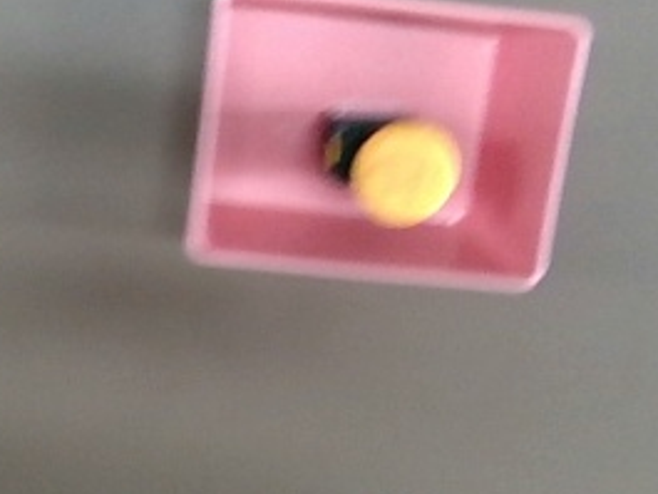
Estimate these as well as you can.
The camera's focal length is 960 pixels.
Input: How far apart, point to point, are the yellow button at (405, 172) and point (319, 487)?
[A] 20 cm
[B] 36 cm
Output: A
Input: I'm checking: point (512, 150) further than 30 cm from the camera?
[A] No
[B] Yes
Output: B
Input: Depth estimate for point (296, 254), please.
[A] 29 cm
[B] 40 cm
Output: B
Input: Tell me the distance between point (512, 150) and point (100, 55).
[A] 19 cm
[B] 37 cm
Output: A
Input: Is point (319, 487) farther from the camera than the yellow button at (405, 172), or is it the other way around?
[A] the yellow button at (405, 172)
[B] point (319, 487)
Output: B
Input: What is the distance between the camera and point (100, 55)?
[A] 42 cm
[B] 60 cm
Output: A
